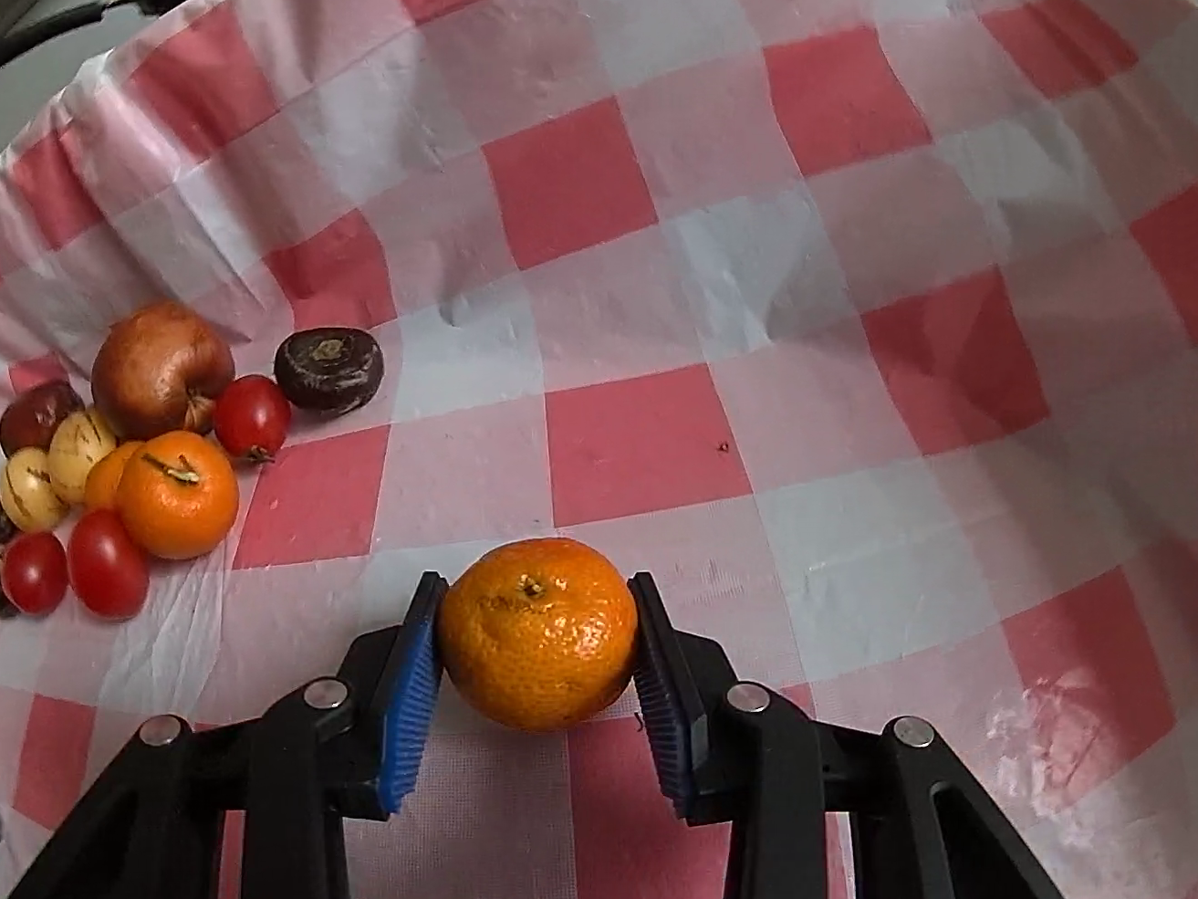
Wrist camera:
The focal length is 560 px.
**Question:** Suppose two copies of the reddish apple slid sideways at the same speed in opposite directions. Which way, right or left, is the one that exits the photo first going?
**Answer:** left

**Question:** Which would a vertical shutter slit moving right-to-left across the frame expose first, the orange mandarin @ column 536, row 632 or the reddish apple?
**Answer:** the orange mandarin

**Question:** Reading the photo as a north-up map, which of the reddish apple or the orange mandarin @ column 536, row 632 would you reach first when walking in from its northern edge?
**Answer:** the reddish apple

**Question:** If the dark chestnut were put where the orange mandarin @ column 536, row 632 is and the orange mandarin @ column 536, row 632 where the dark chestnut is, would the orange mandarin @ column 536, row 632 be moving away from the camera?
**Answer:** yes

**Question:** Viewing this photo on a small screen that starts at the top and scrolls down, which of the reddish apple or the orange mandarin @ column 536, row 632 comes into view last?
**Answer:** the orange mandarin

**Question:** After a horizontal mirror of the image, is the dark chestnut found to the left or right of the orange mandarin @ column 536, row 632?
**Answer:** right

